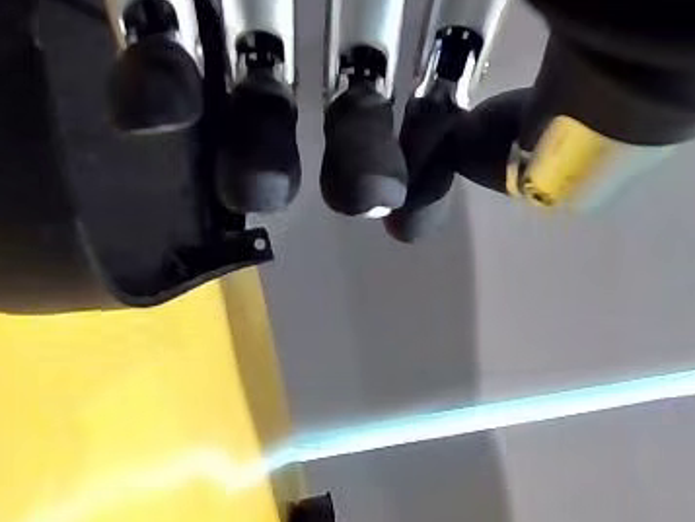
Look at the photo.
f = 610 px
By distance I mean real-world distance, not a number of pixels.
[INFO] Distance (point (548, 487), point (542, 82)): 85.5 centimeters
[INFO] more distant of point (542, 82) / point (557, 256): Point (557, 256)
[INFO] point (645, 392) rearward offset from point (400, 182): 69.6 centimeters
